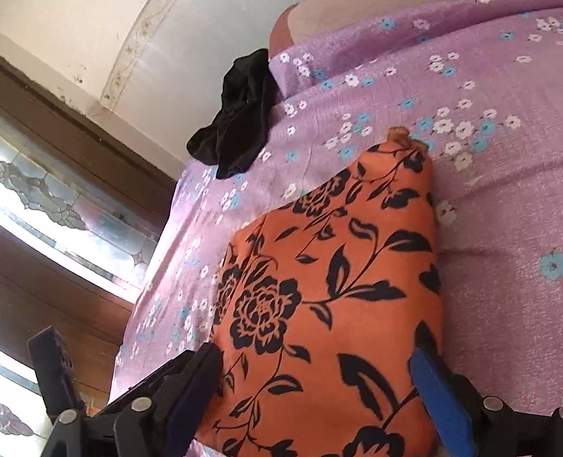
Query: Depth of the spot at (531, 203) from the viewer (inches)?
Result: ~6.5 inches
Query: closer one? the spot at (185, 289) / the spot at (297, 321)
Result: The spot at (297, 321)
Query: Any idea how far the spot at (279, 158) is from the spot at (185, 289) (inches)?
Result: ~12.1 inches
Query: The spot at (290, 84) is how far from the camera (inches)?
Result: ~23.0 inches
